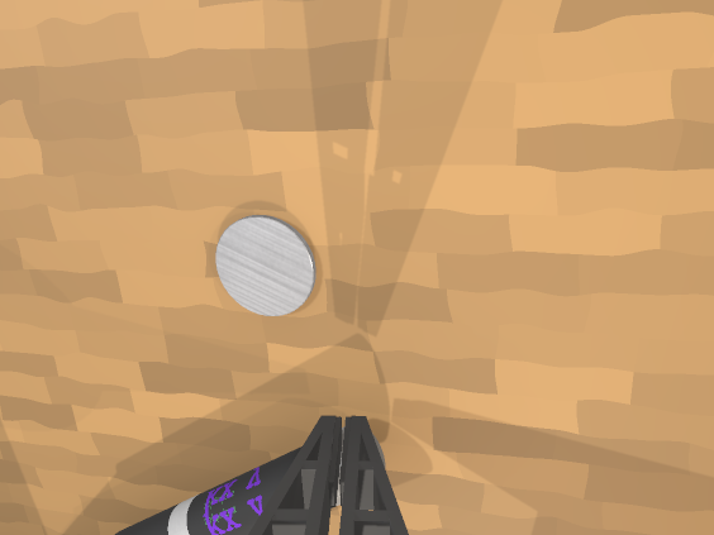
### Distance from camera: which is greater, the coin at pixel [265, 264] or pixel [363, 41]?
A: the coin at pixel [265, 264]
B: pixel [363, 41]
A

### Next, the distance between the marker at pixel [198, 522] and pixel [198, 324].
A: 5.2 cm
B: 2.4 cm
C: 1.1 cm
A

### Which one is deeper in the image, pixel [275, 468] or pixel [382, 90]?
A: pixel [382, 90]
B: pixel [275, 468]
B

### When you look at this photo, can you tell me which of the two, the marker at pixel [198, 522] or pixel [494, 213], is positioned farther away from the camera that took it?
A: pixel [494, 213]
B: the marker at pixel [198, 522]
B

